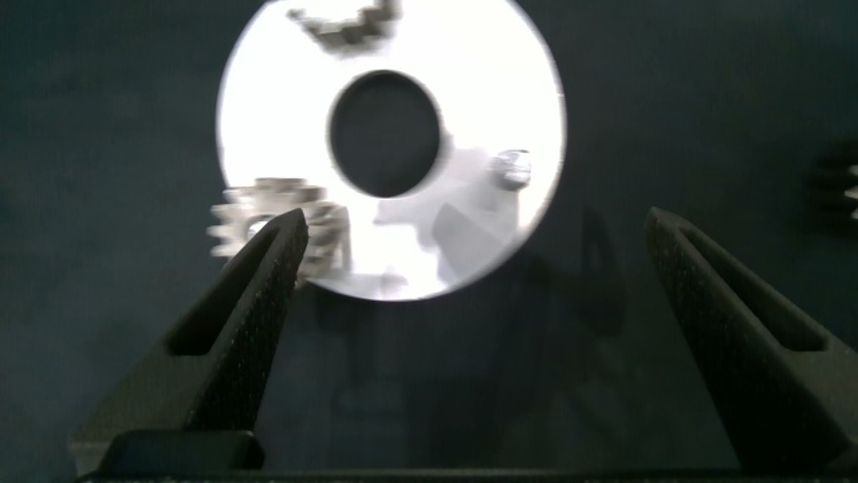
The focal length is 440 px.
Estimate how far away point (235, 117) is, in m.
0.18
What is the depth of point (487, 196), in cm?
17.5
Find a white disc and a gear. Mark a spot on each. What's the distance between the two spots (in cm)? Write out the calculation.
White disc: pixel (431, 236), depth ≈ 17.9 cm
Gear: pixel (278, 195), depth ≈ 16.1 cm
Offset in the image plane ≈ 5.9 cm
Depth offset = 17.9 − 16.1 = 1.8 cm
Total distance = √(offset in the image plane² + depth offset²) = √(5.9² + 1.8²) = 6.2 cm
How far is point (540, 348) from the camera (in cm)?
18.9
